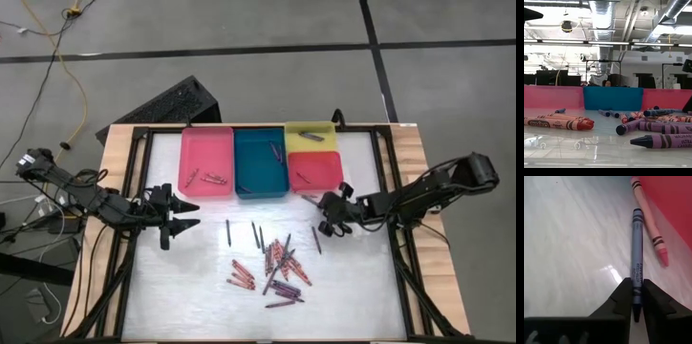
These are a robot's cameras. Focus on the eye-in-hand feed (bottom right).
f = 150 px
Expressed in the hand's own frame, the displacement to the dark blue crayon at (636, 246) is 0 centimeters to the right, 3 centimeters up and 1 centimeter forward.
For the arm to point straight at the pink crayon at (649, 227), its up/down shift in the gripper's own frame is 4 centimeters up.
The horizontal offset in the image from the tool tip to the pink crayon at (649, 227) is 1 centimeter to the right.
